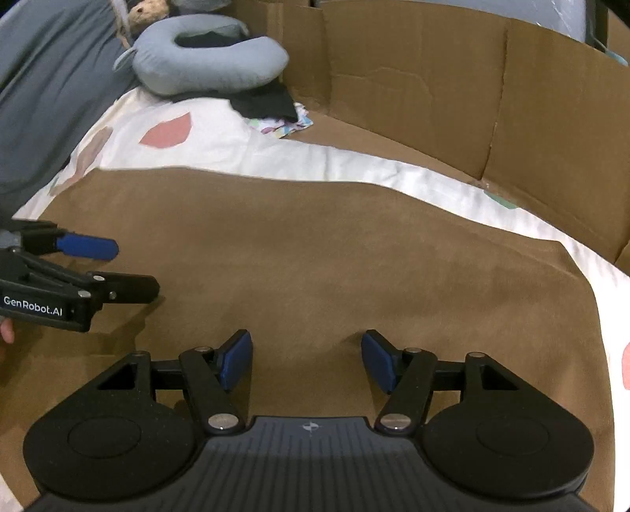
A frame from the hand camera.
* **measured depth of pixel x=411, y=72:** 0.33 m
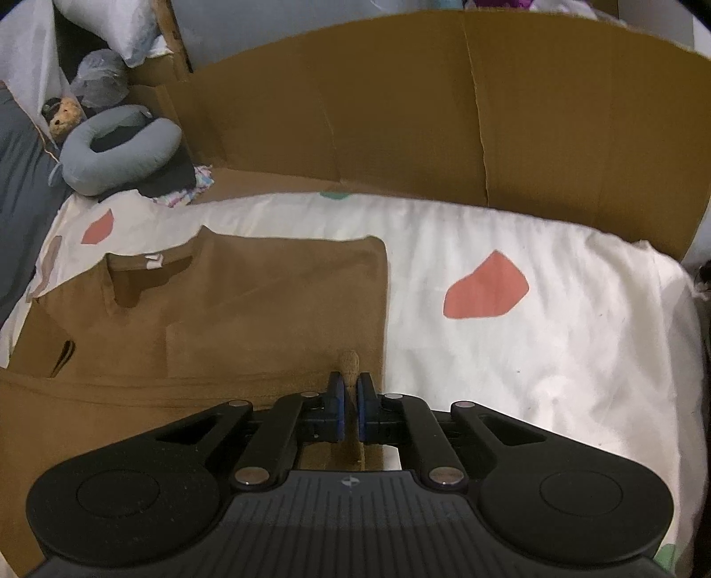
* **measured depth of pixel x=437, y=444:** 0.07 m
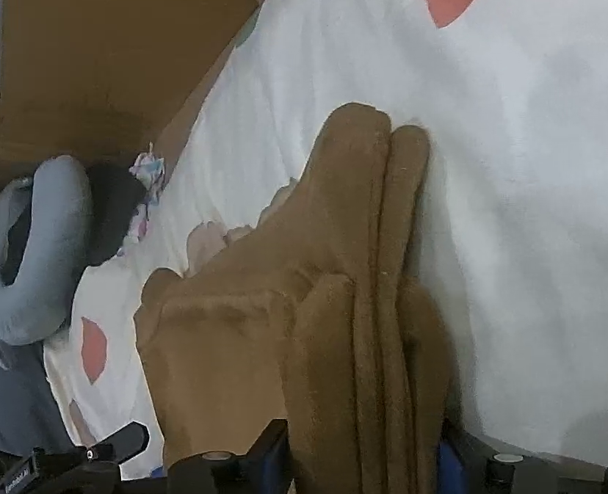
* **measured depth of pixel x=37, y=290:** 0.63 m
